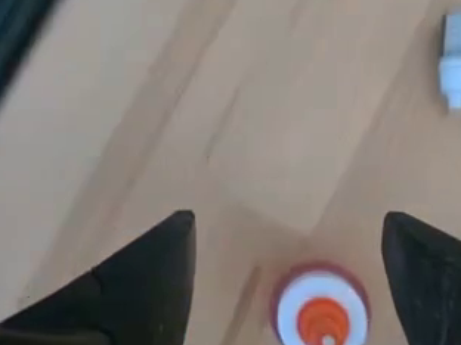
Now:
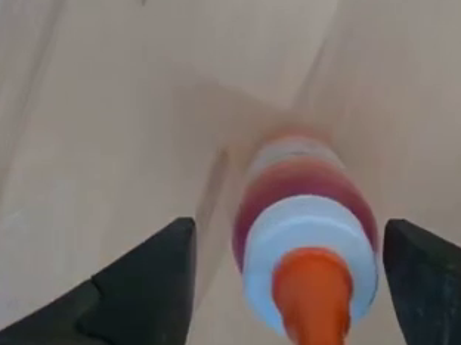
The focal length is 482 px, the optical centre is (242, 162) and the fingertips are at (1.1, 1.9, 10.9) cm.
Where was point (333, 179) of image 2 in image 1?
[338, 267]
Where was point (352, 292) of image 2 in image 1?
[349, 324]
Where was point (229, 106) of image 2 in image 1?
[264, 232]
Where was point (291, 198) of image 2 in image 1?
[308, 273]
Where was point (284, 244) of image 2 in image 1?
[304, 296]
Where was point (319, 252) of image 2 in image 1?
[328, 299]
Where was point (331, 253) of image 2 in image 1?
[335, 302]
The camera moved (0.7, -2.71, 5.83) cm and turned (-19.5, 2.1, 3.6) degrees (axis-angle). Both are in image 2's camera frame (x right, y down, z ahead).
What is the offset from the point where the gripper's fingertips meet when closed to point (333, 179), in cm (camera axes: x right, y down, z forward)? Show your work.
Match in image 1: (338, 267)
Lens distortion: small
With the camera's turn undone = (338, 267) rotated by (19.5, -2.1, -3.6) degrees = (320, 95)
Shift in y = 95 - 179 = -84 px
Pixels from centre = 95 - 162 = -67 px
Depth = (focal length * move down - pixels from centre * move ahead) / shift = (482 * (-2.71) - (-67) * 5.83) / (-84) = (-1306.22 - (-390.61)) / (-84) = -915.61 / (-84) = 10.9 cm
Right of the camera = (x - centre x) * depth / focal length = (333 - 242) * 10.9 / 482 = 2.1 cm
Down from the camera = (y - centre y) * depth / focal length = (179 - 162) * 10.9 / 482 = 0.4 cm
From the fingertips = (right, down, depth) - fingertips = (2.1, 0.4, 10.9) - (1.1, 1.9, 10.9) = (1.0, -1.5, 0.0) cm
Between the fingers? maybe
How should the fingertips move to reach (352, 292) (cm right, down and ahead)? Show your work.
Match in image 1: (349, 324)
Lens distortion: small
With the camera's turn undone = (349, 324) rotated by (19.5, -2.1, -3.6) degrees = (330, 148)
Shift in y = 148 - 292 = -144 px
Pixels from centre = 148 - 162 = -14 px
Depth = (focal length * move down - pixels from centre * move ahead) / shift = (482 * (-2.71) - (-14) * 5.83) / (-144) = (-1306.22 - (-81.62)) / (-144) = -1224.6 / (-144) = 8.5 cm
Right of the camera = (x - centre x) * depth / focal length = (352 - 242) * 8.5 / 482 = 1.9 cm
Down from the camera = (y - centre y) * depth / focal length = (292 - 162) * 8.5 / 482 = 2.3 cm
From the fingertips = (right, down, depth) - fingertips = (1.9, 2.3, 8.5) - (1.1, 1.9, 10.9) = (0.8, 0.4, -2.4) cm
Between the fingers? yes
